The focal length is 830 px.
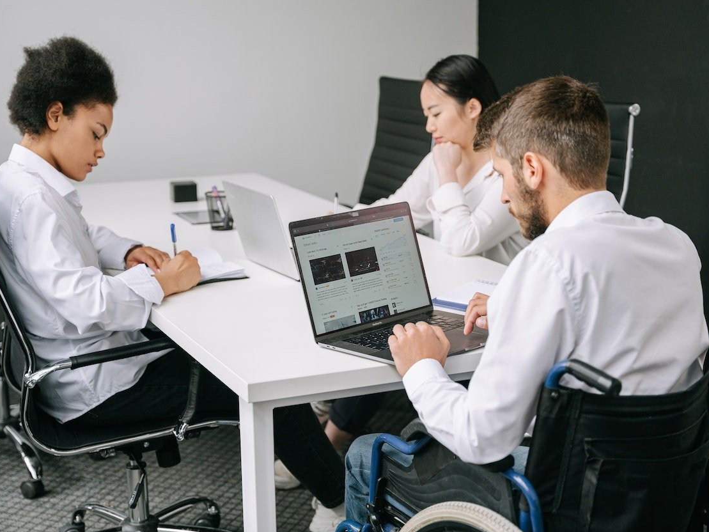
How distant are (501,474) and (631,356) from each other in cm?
26

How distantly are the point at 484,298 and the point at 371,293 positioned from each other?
0.23 m

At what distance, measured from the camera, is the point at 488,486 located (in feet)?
4.22

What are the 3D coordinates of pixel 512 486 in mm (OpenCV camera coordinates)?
(239, 334, 1256)

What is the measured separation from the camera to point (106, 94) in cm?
205

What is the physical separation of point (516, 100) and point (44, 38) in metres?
2.81

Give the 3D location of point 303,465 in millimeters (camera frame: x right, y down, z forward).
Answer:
(-127, 493, 2047)

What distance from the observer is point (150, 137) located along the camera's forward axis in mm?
3912

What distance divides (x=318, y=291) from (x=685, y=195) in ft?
5.71

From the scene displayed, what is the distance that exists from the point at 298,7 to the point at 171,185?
143cm

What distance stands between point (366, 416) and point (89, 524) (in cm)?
85

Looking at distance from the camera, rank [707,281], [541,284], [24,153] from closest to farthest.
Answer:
[541,284], [24,153], [707,281]

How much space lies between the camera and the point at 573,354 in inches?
47.3

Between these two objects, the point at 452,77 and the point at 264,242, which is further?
the point at 452,77

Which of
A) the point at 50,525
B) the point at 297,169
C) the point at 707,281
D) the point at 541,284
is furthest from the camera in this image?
the point at 297,169

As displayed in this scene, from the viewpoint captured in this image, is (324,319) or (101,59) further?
(101,59)

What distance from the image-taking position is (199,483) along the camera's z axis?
102 inches

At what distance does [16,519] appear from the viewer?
7.86 ft

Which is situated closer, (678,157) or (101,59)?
(101,59)

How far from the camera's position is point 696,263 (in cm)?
133

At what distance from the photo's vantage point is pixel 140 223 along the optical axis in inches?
109

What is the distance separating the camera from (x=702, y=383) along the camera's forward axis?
123 centimetres

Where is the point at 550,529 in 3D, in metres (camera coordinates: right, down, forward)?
(0.29, 0.39, 1.22)
